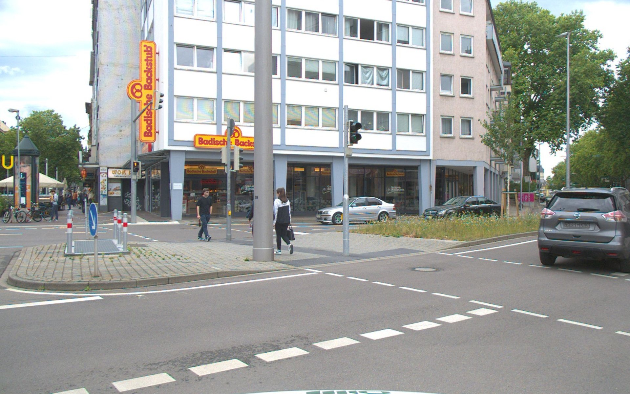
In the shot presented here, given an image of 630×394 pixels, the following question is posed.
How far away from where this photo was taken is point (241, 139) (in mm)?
30796

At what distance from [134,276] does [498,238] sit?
1174 cm

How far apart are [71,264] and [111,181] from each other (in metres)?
32.5

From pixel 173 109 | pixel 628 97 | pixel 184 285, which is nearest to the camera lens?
pixel 184 285

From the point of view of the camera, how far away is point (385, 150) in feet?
114

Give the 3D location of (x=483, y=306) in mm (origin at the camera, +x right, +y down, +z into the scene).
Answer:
(2352, 1546, 7632)

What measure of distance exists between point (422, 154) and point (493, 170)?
15.0 meters

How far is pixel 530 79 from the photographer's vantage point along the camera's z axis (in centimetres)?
7377

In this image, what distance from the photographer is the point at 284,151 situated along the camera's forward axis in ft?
105

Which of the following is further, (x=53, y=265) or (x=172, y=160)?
(x=172, y=160)

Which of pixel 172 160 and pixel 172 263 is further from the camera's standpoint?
pixel 172 160

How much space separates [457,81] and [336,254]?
27331 millimetres

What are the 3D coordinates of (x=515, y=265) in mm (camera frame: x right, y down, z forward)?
(4305, 1510, 11678)

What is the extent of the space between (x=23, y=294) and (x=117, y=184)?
35563mm

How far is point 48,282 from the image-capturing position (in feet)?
29.9

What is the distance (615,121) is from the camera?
73129mm

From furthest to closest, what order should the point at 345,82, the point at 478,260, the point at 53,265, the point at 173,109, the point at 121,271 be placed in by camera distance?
the point at 345,82 → the point at 173,109 → the point at 478,260 → the point at 53,265 → the point at 121,271

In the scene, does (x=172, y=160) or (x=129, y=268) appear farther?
(x=172, y=160)

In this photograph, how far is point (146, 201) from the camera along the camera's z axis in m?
42.6

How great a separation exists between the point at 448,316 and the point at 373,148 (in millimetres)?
28003

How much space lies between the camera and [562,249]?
35.4 feet

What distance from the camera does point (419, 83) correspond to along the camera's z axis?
36182 millimetres

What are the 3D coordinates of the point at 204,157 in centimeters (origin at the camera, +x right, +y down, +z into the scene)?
(-666, -200, 3063)
